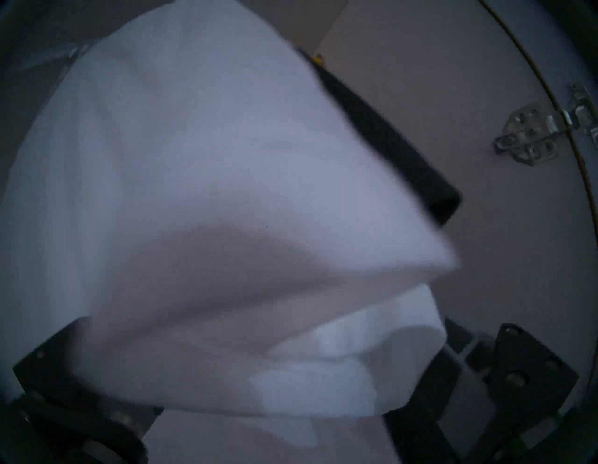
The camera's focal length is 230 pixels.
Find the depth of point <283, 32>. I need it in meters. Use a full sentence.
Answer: The camera is separated from point <283, 32> by 0.391 meters.
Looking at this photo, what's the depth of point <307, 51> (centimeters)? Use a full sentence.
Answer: Seen from the camera, point <307, 51> lies at a depth of 45.3 centimeters.
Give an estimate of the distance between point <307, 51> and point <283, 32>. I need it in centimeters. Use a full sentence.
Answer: From point <307, 51> to point <283, 32> it is 8.0 centimeters.
